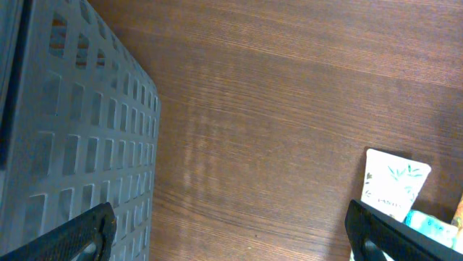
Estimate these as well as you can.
To be in line with the grey perforated bin at x=77, y=165, the fingertips should slide 0.11m left.
To face the green packet at x=435, y=228 head-on, the arm should shift in its camera frame down.
To bring the tool in line with the green packet at x=435, y=228, nudge it right.
